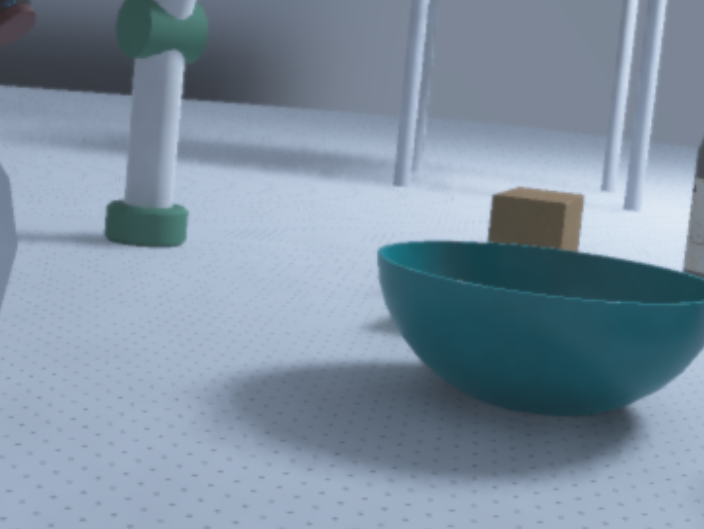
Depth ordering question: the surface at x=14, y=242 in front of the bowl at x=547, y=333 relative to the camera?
yep
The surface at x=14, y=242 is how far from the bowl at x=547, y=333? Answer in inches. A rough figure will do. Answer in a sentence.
Going straight from the bowl at x=547, y=333 to the surface at x=14, y=242 covers 11 inches.
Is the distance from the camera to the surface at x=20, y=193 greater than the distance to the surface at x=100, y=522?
yep
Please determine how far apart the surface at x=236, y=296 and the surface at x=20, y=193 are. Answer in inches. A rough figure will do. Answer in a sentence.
The surface at x=20, y=193 lies at a distance from the surface at x=236, y=296 of about 23 inches.
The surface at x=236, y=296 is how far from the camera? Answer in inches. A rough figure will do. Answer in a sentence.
The picture puts the surface at x=236, y=296 at a depth of 35 inches.
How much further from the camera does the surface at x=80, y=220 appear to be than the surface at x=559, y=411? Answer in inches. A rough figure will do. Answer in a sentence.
From the camera, the surface at x=80, y=220 is more distant than the surface at x=559, y=411 by 23 inches.
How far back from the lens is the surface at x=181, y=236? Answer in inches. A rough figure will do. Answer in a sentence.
As far as I can tell, the surface at x=181, y=236 is 43 inches from the camera.
